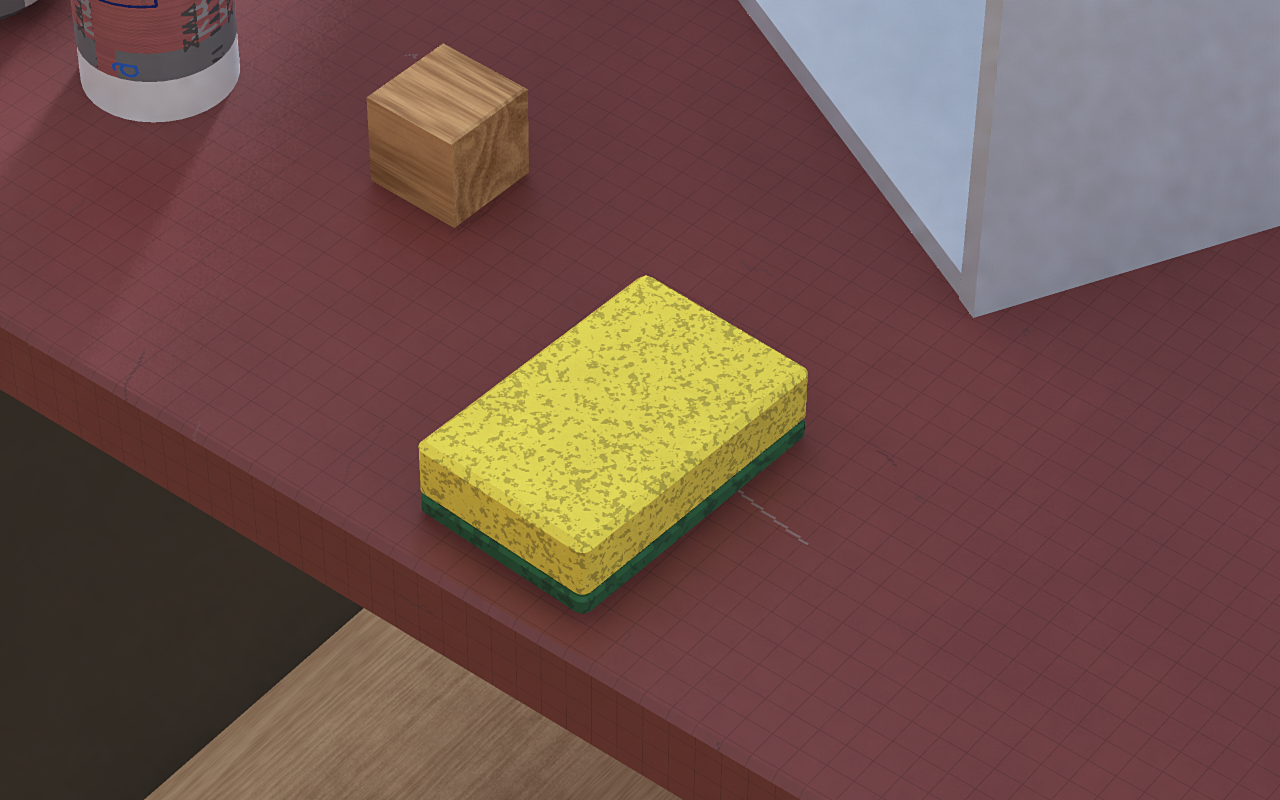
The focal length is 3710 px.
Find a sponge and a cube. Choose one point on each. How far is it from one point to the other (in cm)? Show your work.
Sponge: at (612, 442), depth ≈ 94.6 cm
Cube: at (448, 134), depth ≈ 102.4 cm
Gap in the image plane ≈ 9.6 cm
Depth gap = 102.4 − 94.6 = 7.8 cm
Straight-line distance = √(gap in the image plane² + depth gap²) = √(9.6² + 7.8²) = 12.4 cm
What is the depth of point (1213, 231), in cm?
103.7
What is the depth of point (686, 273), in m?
1.03
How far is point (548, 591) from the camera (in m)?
0.94
